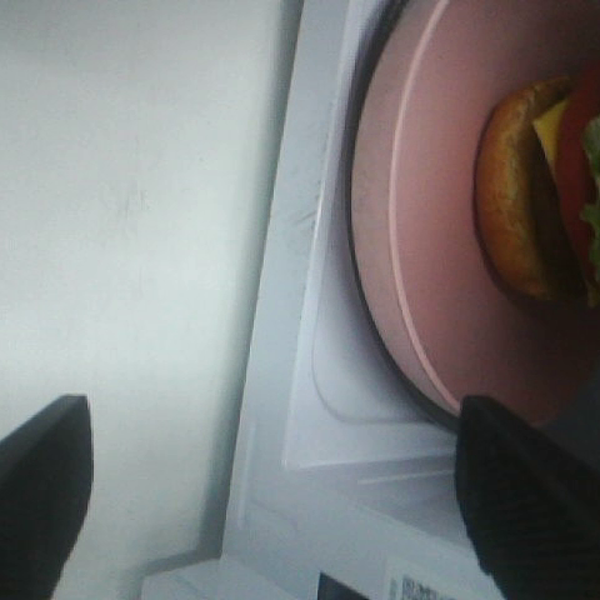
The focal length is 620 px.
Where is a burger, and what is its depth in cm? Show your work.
Location: (575, 169)
Edge pixels: (576, 76), (576, 298)
Apparent size = 298 − 76 = 222 px
Physical size ≈ 9.8 cm
Depth = focal length × physical size / apparent size = 620 × 9.8 / 222 = 27.4 cm
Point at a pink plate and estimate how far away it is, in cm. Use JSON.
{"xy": [461, 336], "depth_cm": 27.0}
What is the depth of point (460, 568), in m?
0.176
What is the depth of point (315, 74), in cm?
24.4
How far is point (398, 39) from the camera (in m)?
0.218
